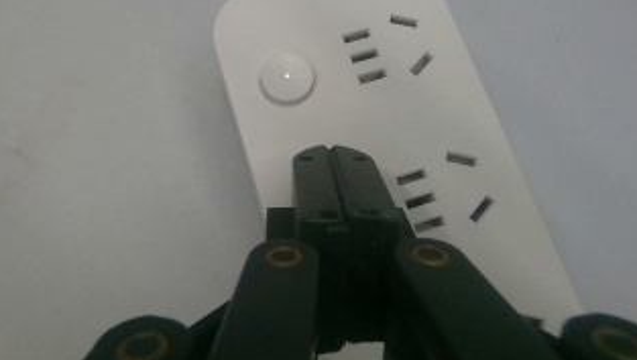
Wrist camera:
Prompt: Let me know the depth of point x=578, y=157. I need it in m.
Response: 0.155

Prompt: Quick check: how far is point x=430, y=192 from point x=202, y=133 in m?
Response: 0.075

Prompt: Estimate the camera's range to point x=233, y=220. I need it in m.
Response: 0.140

